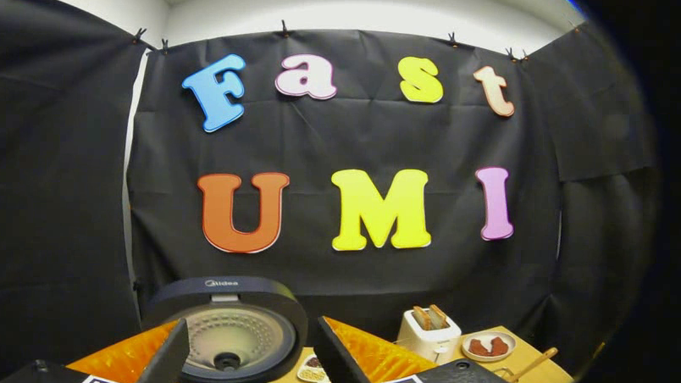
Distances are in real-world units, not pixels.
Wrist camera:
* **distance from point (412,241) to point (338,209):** 10.7in
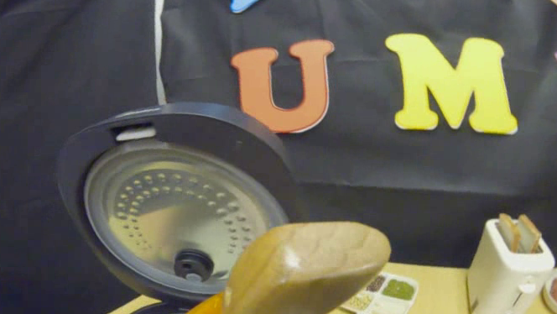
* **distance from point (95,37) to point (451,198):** 44.4in
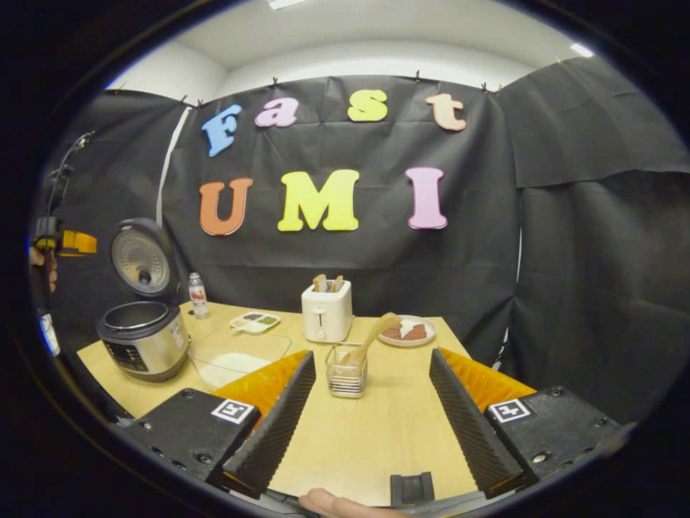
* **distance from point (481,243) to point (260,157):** 44.0in
